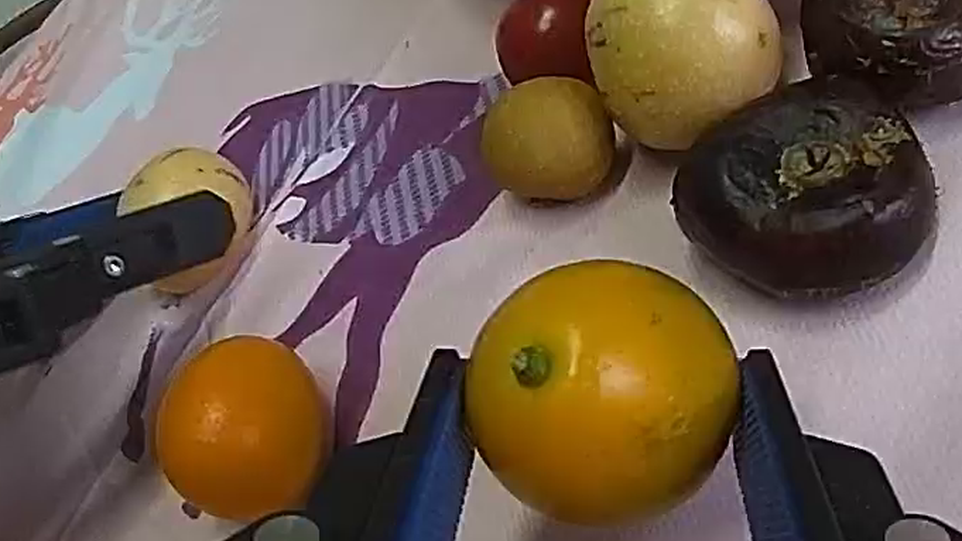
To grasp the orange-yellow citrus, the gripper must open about 0.035 m.
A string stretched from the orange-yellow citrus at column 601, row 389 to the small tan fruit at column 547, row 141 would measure 0.085 m.
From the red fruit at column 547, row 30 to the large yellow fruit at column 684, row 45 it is 0.044 m.
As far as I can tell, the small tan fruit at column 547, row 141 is 0.182 m from the camera.
